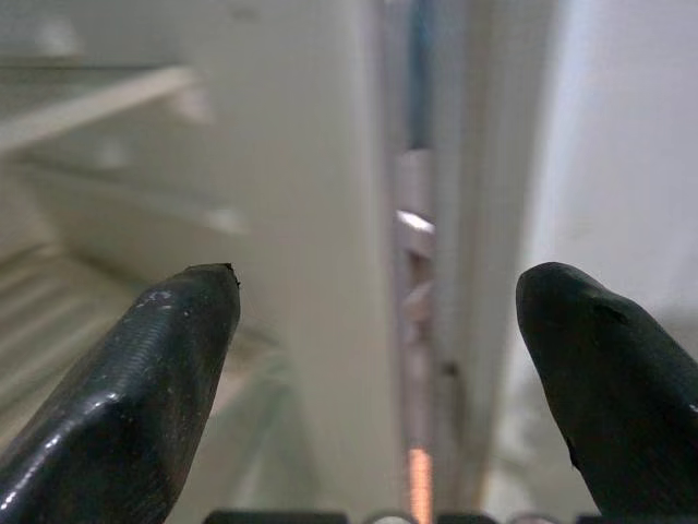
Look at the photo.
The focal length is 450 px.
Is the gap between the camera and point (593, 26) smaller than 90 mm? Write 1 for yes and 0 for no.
0
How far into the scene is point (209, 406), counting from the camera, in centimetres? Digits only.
8.5
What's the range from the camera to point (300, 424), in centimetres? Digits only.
37.5
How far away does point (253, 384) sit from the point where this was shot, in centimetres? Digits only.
30.4
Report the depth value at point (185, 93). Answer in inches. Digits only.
8.4
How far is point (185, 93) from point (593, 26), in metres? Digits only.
0.176
